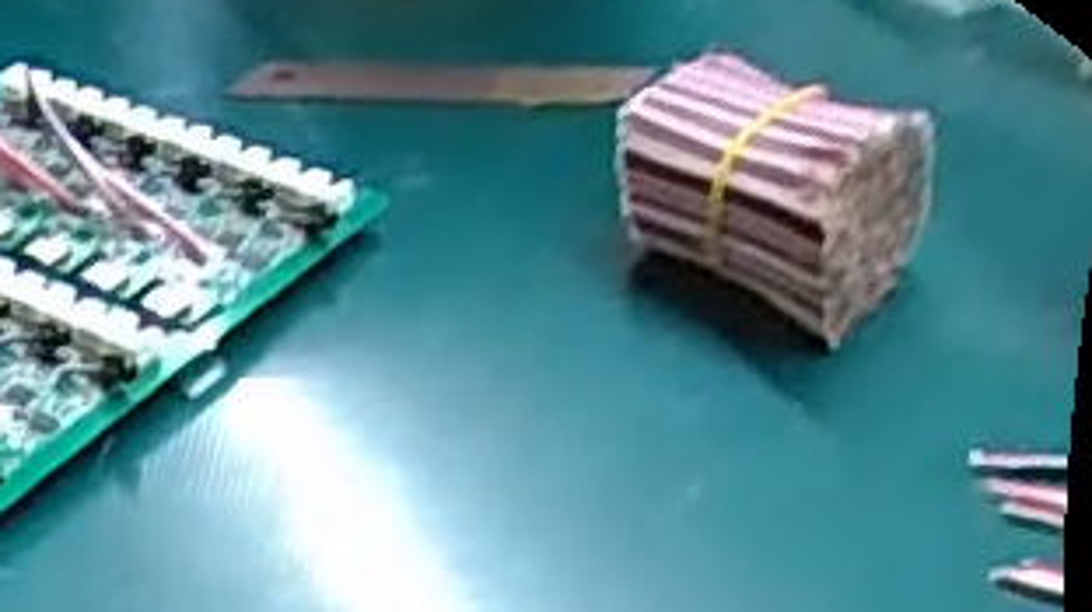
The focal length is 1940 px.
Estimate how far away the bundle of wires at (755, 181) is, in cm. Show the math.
Edge pixels: (622, 101), (914, 252)
Physical size ≈ 6.4 cm
Size in the image = √((914 − 622)² + (252 − 101)²) = 329 px
Depth = focal length × physical size ÷ size in the image = 1940 × 6.4 ÷ 329 = 37.7 cm
